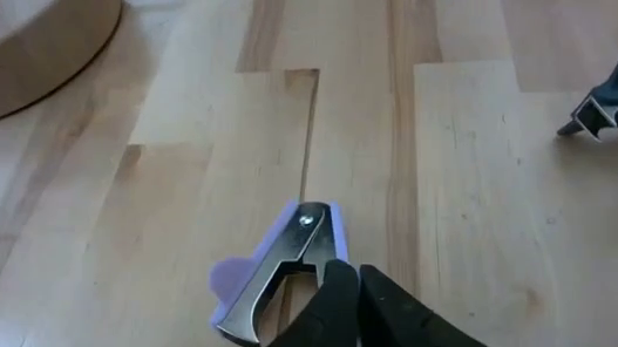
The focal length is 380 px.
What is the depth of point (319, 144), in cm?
16.4
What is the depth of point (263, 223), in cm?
15.0
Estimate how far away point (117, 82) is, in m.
0.202
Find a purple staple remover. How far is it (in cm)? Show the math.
Position in the image: (301, 244)
Opposite edges: (216, 329), (337, 205)
Apparent size = sqrt((337 - 216)**2 + (329 - 205)**2) = 173 px
Actual size ~ 6.1 cm
Depth = focal length * actual size / apparent size = 380 * 6.1 / 173 = 13.4 cm
